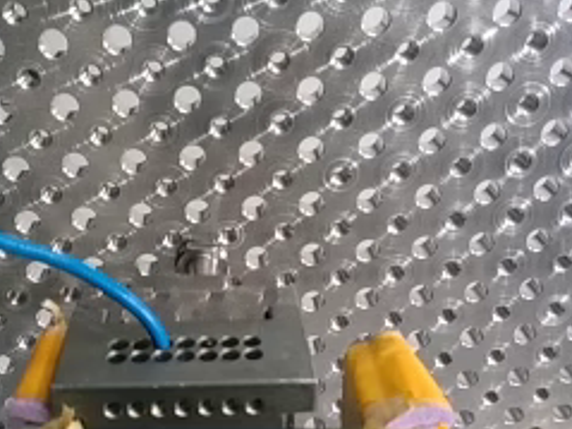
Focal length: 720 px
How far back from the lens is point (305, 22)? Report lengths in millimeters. 228 mm
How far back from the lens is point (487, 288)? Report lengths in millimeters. 275 mm
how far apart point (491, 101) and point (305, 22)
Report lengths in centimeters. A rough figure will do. 7 cm
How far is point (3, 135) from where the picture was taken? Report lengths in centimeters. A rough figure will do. 23 cm
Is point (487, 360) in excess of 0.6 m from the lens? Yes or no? no
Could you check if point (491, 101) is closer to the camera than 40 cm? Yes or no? yes
